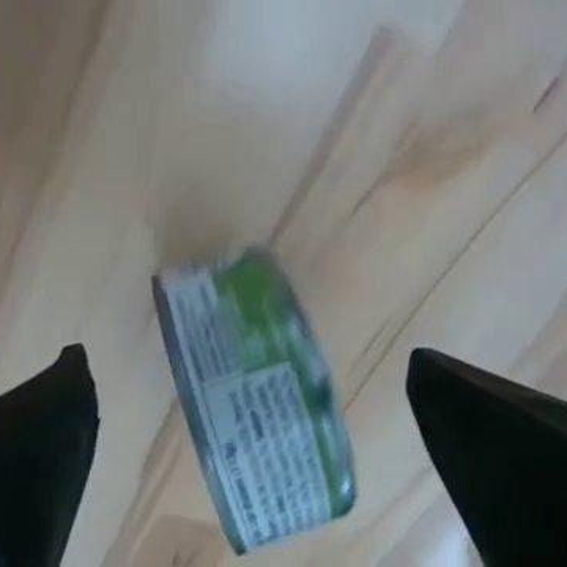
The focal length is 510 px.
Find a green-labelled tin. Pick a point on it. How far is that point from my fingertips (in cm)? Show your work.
Where the fingertips would meet: at (262, 372), depth ≈ 10.9 cm
Green-labelled tin: at (257, 392), depth ≈ 10.8 cm
Forward = object depth - fingertip depth = 10.8 - 10.9 = -0.1 cm
Right of the fingertips ≈ -0.1 cm
Down from the fingertips ≈ 0.4 cm
Total distance = √(forward² + right² + down²) = √((-0.1)² + (-0.1)² + 0.4²) = 0.4 cm
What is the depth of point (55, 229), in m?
0.17
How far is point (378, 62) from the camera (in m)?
0.16
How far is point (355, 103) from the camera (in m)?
0.17
